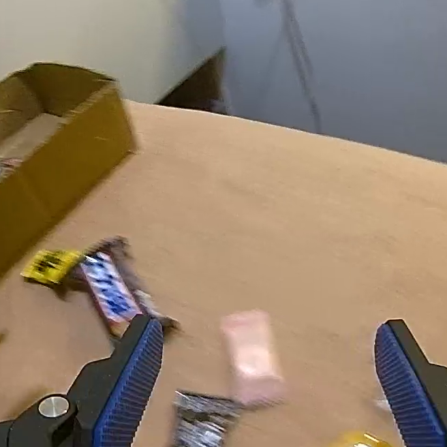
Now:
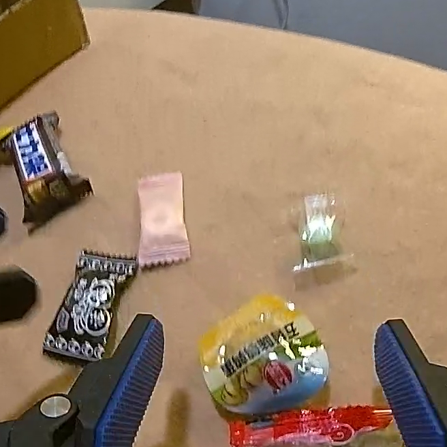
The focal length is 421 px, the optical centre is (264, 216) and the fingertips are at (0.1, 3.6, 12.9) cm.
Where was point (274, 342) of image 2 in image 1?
out of view
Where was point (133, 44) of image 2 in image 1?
[184, 152]
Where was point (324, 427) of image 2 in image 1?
out of view
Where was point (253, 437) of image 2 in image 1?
out of view
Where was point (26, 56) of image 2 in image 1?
[79, 166]
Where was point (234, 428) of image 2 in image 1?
out of view
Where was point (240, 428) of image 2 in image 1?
out of view
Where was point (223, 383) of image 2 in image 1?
out of view
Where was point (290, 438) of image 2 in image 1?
out of view
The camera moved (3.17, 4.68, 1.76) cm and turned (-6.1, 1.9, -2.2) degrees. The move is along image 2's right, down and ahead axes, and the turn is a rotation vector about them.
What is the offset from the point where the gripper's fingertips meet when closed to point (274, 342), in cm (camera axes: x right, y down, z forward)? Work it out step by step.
Same point in image 1: out of view, so can't triangulate
Estimated depth: about 13.4 cm
Right of the camera = (x - centre x) * depth / focal length = (274 - 264) * 13.4 / 421 = 0.3 cm
Down from the camera = (y - centre y) * depth / focal length = (342 - 216) * 13.4 / 421 = 4.0 cm
Offset = (right, down, depth) - fingertips = (0.3, 4.0, 13.4) - (0.1, 3.6, 12.9) = (0.2, 0.4, 0.5) cm
If I closed now, would that point be between the fingertips? yes
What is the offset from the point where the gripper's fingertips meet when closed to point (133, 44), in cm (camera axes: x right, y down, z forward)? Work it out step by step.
Same point in image 1: (184, 152)
Lens distortion: too large to triangulate
Estimated depth: about 29.1 cm
Right of the camera: about -10.0 cm
Down from the camera: about -13.1 cm
Offset = (right, down, depth) - fingertips = (-10.0, -13.1, 29.1) - (0.1, 3.6, 12.9) = (-10.1, -16.7, 16.2) cm
If I closed now, would that point be between the fingertips? no
